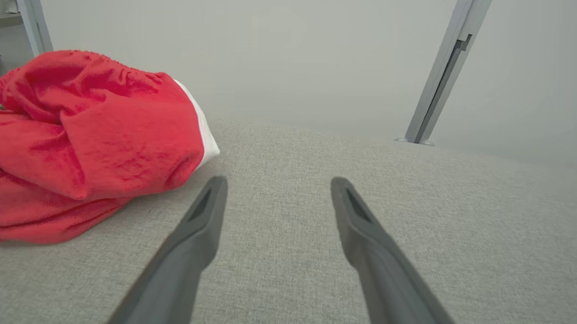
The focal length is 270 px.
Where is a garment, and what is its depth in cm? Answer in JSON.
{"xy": [65, 140], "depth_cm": 19.2}
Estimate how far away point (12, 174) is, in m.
0.173
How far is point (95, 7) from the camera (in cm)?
63.9
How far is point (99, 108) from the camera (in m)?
0.194
